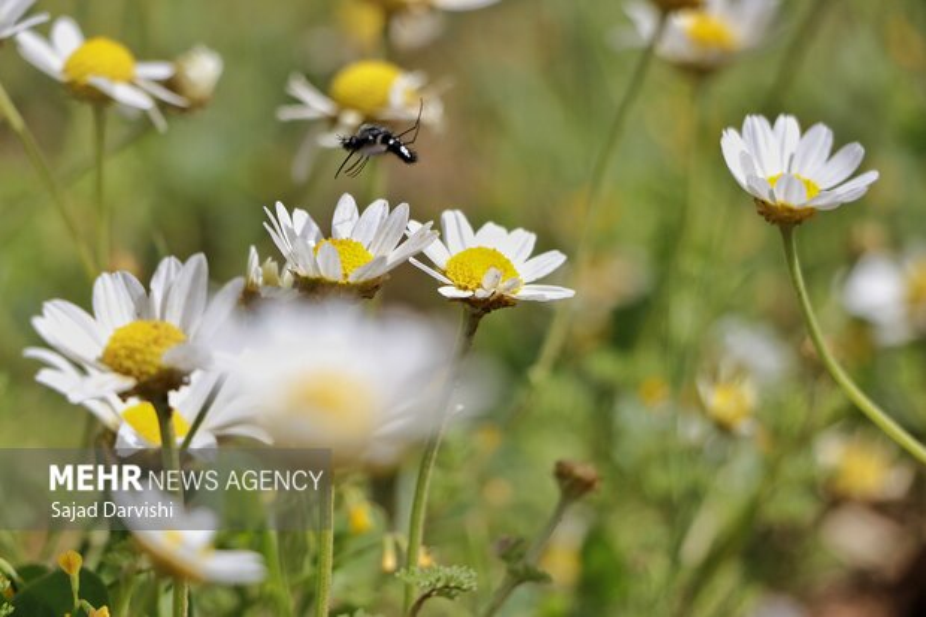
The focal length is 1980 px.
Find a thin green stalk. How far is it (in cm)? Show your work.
Location: (593, 205)
Edge pixels: (536, 381), (665, 14)
Size in the image = √((665 − 536)² + (381 − 14)²) = 389 px
Actual size ≈ 5.7 cm
Depth = focal length × actual size ÷ size in the image = 1980 × 5.7 ÷ 389 = 29.0 cm
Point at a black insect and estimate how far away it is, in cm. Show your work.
Location: (378, 145)
Edge pixels: (335, 172), (420, 126)
Size in the image = √((420 − 335)² + (172 − 126)²) = 97 px
Actual size ≈ 1.3 cm
Depth = focal length × actual size ÷ size in the image = 1980 × 1.3 ÷ 97 = 26.5 cm
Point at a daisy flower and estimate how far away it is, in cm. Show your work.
Location: (142, 411)
Edge pixels: (38, 381), (268, 438)
Size in the image = √((268 − 38)² + (438 − 381)²) = 237 px
Actual size ≈ 2.6 cm
Depth = focal length × actual size ÷ size in the image = 1980 × 2.6 ÷ 237 = 21.7 cm
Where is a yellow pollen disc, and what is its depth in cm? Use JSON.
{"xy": [333, 405], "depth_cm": 19.7}
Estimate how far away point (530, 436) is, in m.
0.337
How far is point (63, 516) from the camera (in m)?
0.244
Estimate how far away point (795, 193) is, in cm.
21.6
